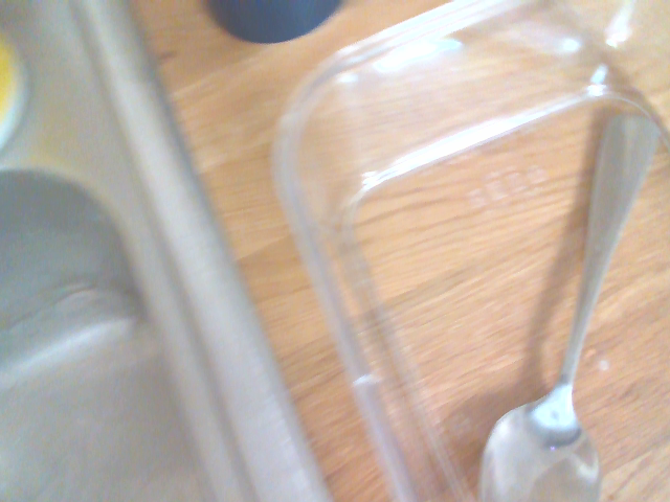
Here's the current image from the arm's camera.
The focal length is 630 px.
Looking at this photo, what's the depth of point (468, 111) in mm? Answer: 293 millimetres, roughly.
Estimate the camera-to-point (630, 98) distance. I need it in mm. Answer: Maybe 286 millimetres.
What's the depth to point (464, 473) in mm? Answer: It's 244 millimetres away.
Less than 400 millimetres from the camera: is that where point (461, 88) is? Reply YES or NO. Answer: YES
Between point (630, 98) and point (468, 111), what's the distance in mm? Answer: Close to 71 millimetres.
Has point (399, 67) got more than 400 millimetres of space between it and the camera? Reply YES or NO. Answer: NO
